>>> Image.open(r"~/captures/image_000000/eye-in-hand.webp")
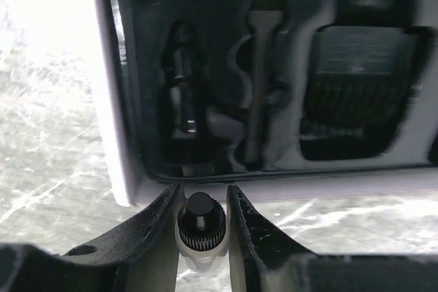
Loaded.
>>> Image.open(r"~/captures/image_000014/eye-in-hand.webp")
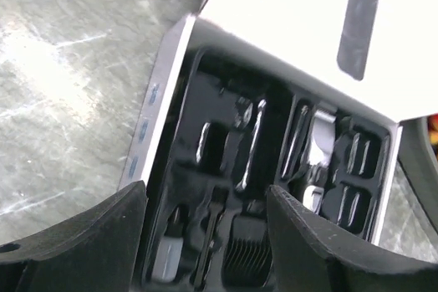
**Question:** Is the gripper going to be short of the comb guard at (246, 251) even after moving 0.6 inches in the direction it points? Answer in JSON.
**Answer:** {"value": true}

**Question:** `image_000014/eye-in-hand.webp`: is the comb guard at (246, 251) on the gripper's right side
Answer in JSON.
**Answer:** {"value": true}

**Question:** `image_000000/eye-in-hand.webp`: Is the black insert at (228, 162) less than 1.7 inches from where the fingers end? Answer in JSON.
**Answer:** {"value": true}

